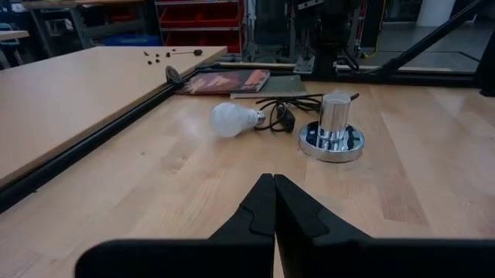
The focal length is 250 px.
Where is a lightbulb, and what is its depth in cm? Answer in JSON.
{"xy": [233, 119], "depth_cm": 41.5}
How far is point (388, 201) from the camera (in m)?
0.301
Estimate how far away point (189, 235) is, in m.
0.261
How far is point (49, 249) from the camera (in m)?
0.248
